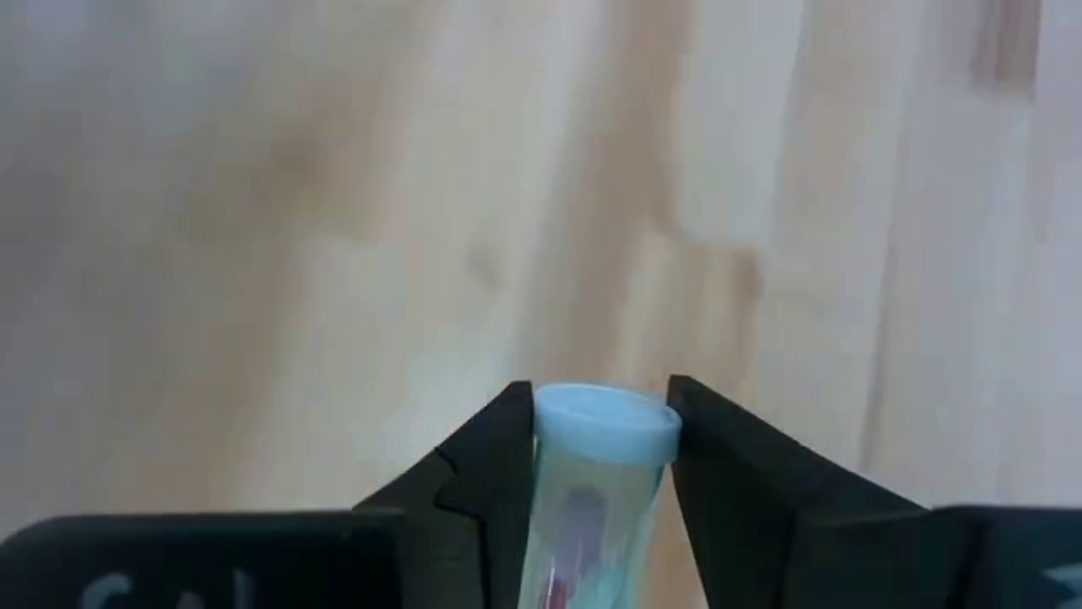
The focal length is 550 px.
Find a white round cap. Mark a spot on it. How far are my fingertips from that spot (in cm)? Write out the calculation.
Where the fingertips would meet: at (597, 405), depth: about 11.0 cm
White round cap: at (611, 423), depth: about 9.1 cm
Ahead = object depth - fingertip depth = 9.1 - 11.0 = -1.9 cm
Right of the fingertips: about 0.1 cm
Down from the fingertips: about 0.0 cm
Straight-line distance = sqrt(ahead^2 + right^2 + down^2) = sqrt((-1.9)^2 + 0.1^2 + 0.0^2) = 1.9 cm
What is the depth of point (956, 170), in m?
0.19
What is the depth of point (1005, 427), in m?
0.18
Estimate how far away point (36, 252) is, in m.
0.22
